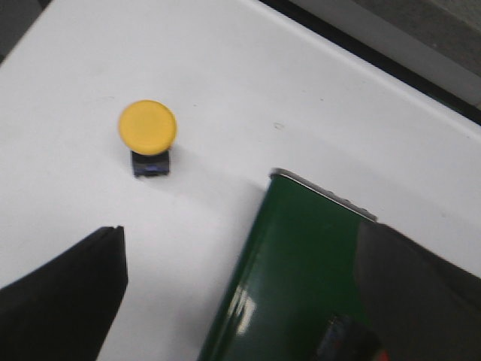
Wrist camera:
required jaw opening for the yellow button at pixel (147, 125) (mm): 37
